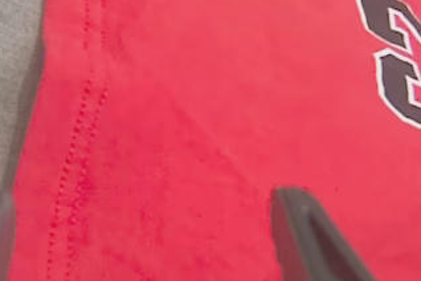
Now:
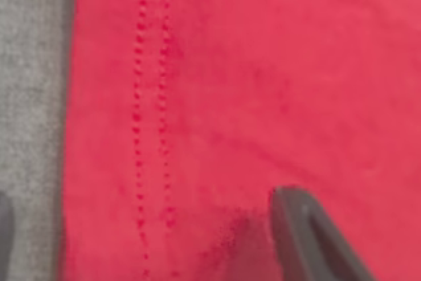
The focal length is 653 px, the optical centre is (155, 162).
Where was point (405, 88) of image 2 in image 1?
[248, 244]
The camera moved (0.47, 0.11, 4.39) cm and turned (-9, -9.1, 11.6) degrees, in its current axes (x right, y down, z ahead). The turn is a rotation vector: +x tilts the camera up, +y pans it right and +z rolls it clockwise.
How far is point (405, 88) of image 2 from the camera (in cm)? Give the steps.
In image 1: (248, 244)
Lens distortion: small
Without the rotation = (248, 244) rotated by (9, 9.1, -11.6) degrees = (361, 111)
Shift in x = 361 − 405 = -44 px
Pixels from centre = 361 − 155 = 206 px
Depth = (focal length × move right − pixels from centre × move ahead) / shift = (653 × 0.47 − 206 × 4.39) / (-44) = (306.91 − 904.34) / (-44) = -597.43 / (-44) = 13.6 cm
